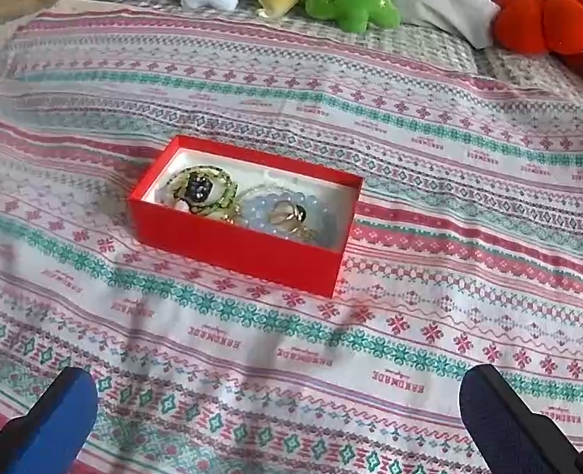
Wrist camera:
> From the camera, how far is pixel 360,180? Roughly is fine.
0.37 m
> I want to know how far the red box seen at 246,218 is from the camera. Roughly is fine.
0.34 m
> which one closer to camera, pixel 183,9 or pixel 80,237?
pixel 80,237
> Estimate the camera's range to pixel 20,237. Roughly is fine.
0.34 m
